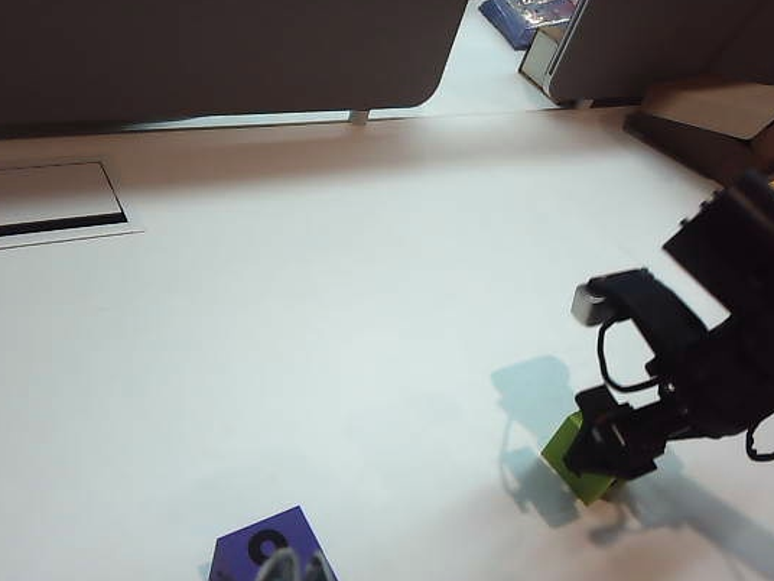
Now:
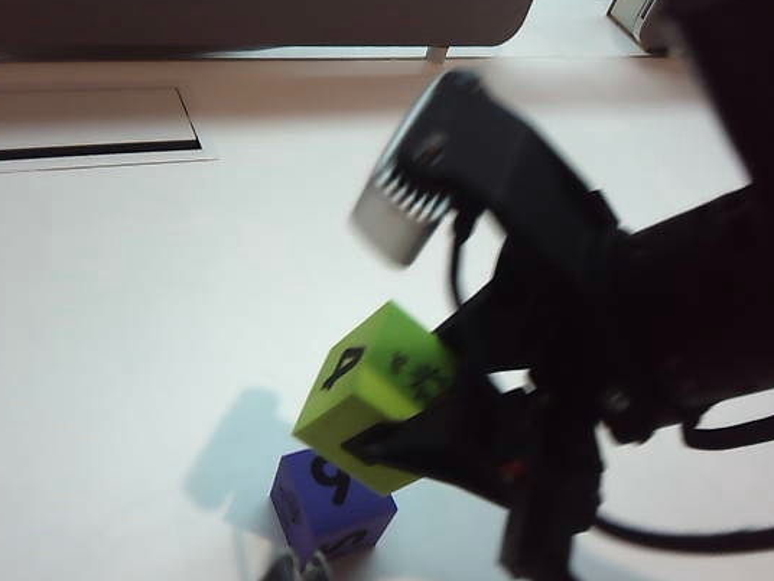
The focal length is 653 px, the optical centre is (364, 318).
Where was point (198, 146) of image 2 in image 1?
[124, 219]
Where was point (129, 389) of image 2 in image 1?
[58, 477]
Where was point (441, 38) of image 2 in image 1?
[362, 102]
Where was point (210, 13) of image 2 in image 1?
[131, 89]
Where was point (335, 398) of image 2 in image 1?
moved
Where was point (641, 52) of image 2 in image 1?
[553, 105]
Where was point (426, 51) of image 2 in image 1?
[348, 114]
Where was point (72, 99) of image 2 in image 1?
out of view
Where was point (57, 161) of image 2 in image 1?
out of view
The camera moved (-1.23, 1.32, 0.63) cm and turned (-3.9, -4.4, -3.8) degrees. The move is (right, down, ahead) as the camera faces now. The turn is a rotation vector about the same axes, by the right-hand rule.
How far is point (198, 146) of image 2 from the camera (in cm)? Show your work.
Same point in image 1: (124, 219)
Lens distortion: small
Without the rotation = (124, 219) rotated by (3.9, 4.4, 3.8) degrees = (185, 162)
Shift in y = 162 - 146 = 16 px
Pixels from centre = 162 - 318 = -156 px
Depth = (focal length · move down - pixels from centre · move ahead) / shift = (653 · 1.32 - (-156) · 0.63) / 16 = (861.96 - (-98.28)) / 16 = 960.24 / 16 = 60.0 cm
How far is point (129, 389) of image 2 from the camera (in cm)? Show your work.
Same point in image 1: (58, 477)
Lens distortion: small
Without the rotation = (58, 477) rotated by (3.9, 4.4, 3.8) degrees = (113, 408)
Shift in y = 408 - 389 = 19 px
Pixels from centre = 408 - 318 = 90 px
Depth = (focal length · move down - pixels from centre · move ahead) / shift = (653 · 1.32 - 90 · 0.63) / 19 = (861.96 - 56.7) / 19 = 805.26 / 19 = 42.4 cm
